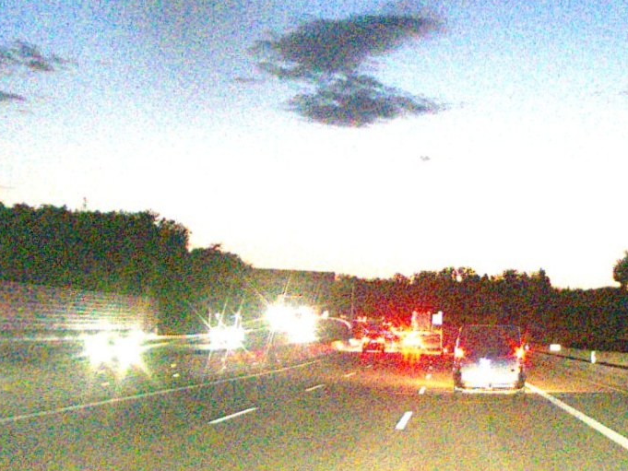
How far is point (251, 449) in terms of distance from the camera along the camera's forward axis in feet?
69.3

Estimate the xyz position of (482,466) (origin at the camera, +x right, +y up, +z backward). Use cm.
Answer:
(212, -279, -1864)

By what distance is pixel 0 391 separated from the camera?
31.7m

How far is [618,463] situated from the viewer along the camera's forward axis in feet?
63.5

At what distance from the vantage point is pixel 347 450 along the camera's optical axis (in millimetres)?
21337

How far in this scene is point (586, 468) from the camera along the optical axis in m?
18.2

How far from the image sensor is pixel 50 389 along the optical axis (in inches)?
1387

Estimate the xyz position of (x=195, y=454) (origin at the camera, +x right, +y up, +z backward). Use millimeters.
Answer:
(-1570, -2798, -20089)

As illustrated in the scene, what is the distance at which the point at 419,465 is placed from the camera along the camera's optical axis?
61.3 feet

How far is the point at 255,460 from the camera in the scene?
19.1 metres

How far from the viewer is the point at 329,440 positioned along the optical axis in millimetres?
23516
